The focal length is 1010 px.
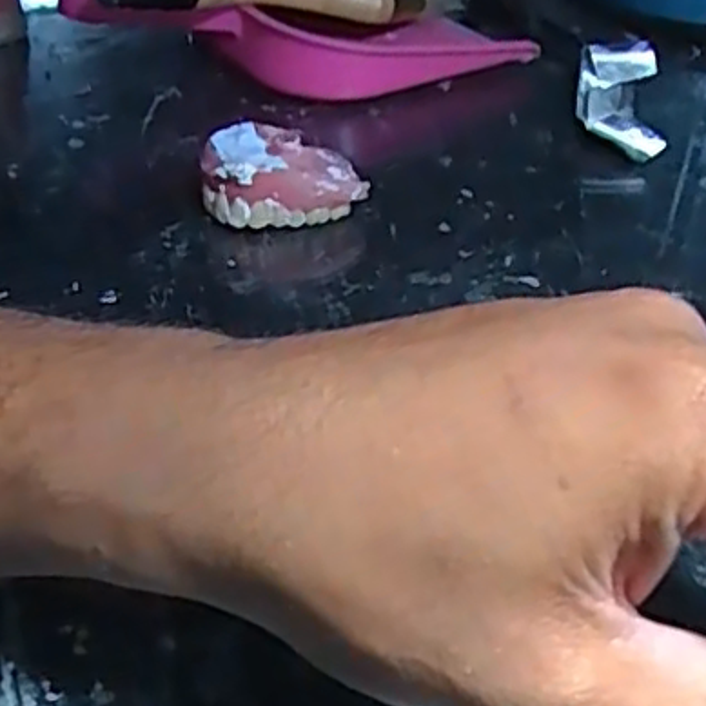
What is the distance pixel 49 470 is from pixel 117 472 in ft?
0.049

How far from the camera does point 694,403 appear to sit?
0.147m

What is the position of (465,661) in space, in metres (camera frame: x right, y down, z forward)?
(0.017, 0.047, 0.158)

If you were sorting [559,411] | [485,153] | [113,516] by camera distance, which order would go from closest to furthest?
[559,411], [113,516], [485,153]

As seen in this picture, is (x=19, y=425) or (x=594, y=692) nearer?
(x=594, y=692)

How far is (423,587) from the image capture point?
15.6cm

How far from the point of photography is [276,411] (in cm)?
16.9

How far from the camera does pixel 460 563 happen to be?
0.504 ft

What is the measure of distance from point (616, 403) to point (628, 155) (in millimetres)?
292

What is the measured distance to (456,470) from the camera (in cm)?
15.6

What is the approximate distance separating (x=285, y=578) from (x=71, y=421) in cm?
5.0

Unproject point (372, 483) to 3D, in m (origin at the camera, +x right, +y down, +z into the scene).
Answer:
(0.003, 0.020, 0.159)

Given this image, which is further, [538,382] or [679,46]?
[679,46]

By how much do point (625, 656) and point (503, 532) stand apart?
0.030 m

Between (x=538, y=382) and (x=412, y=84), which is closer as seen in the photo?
(x=538, y=382)

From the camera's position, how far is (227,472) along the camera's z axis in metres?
0.168

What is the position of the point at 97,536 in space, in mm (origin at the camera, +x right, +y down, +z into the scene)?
(-46, 33, 181)

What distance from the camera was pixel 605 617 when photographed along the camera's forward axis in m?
0.159

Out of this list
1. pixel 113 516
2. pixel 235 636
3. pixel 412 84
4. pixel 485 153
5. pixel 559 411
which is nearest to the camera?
pixel 559 411

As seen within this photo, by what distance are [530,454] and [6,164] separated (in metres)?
0.320

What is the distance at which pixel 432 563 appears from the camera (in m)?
0.155

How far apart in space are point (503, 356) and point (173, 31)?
331 millimetres

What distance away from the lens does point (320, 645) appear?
0.171 m
